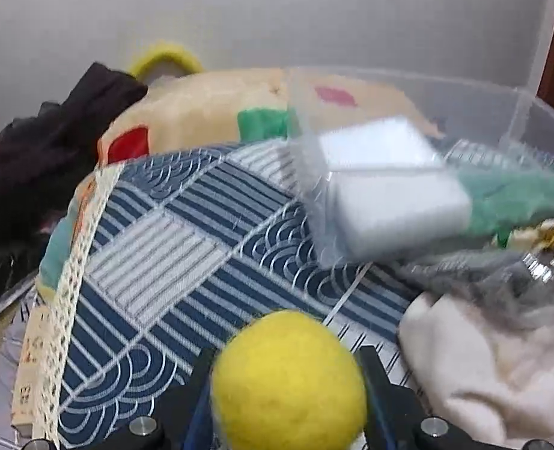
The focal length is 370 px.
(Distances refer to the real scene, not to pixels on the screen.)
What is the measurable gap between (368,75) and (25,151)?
2.264ft

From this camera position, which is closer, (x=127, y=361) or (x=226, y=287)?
(x=127, y=361)

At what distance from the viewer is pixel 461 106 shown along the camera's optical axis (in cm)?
31.7

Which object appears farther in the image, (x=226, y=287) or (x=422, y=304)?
(x=226, y=287)

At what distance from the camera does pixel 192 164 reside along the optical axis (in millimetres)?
296

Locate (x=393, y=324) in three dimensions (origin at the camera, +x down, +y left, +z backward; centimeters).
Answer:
(5.4, -6.4, -19.1)

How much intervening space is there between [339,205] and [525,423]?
0.140 metres

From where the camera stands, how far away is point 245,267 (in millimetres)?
219

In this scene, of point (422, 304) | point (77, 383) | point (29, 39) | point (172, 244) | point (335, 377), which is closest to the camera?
point (335, 377)

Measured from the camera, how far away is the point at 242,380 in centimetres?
8.3

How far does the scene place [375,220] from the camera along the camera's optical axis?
199 millimetres

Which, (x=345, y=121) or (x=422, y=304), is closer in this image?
(x=422, y=304)

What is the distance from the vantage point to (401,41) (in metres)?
1.585

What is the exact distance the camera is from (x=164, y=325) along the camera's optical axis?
0.608ft

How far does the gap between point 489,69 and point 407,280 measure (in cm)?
216.5

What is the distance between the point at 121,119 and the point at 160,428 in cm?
65.8

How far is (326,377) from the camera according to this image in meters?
0.087

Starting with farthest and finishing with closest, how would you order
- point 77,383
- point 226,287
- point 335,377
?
point 226,287
point 77,383
point 335,377

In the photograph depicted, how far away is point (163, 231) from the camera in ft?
0.790

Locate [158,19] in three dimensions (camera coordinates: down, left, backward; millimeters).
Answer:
(-845, 480, -1285)

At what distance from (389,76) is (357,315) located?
21.3cm

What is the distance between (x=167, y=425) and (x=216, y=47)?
1591 mm

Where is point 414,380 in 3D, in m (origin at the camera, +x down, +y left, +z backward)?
(0.074, -0.067, -0.159)
